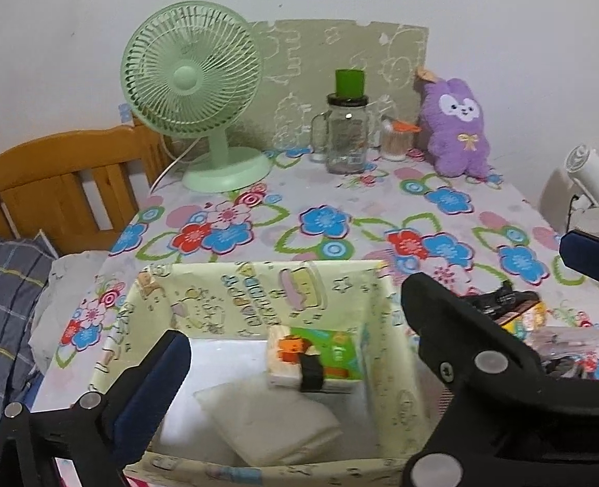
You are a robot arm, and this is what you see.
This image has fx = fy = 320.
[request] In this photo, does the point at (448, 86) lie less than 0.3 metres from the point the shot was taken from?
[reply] no
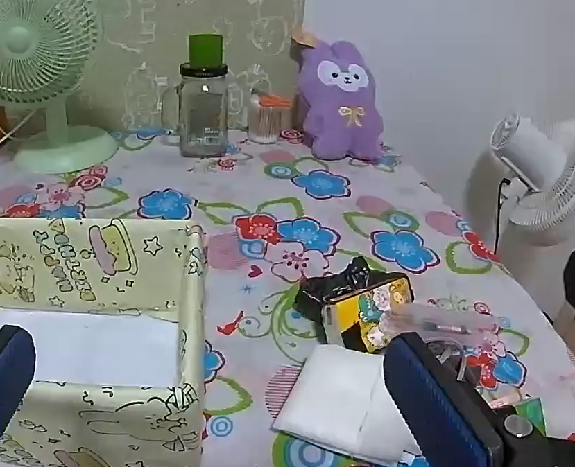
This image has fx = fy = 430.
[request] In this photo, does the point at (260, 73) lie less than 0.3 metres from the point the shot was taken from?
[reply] no
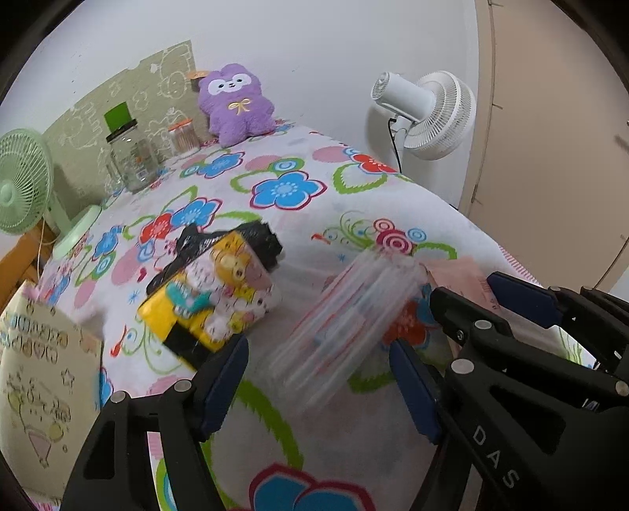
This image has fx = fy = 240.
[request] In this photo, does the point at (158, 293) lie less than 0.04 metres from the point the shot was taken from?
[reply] no
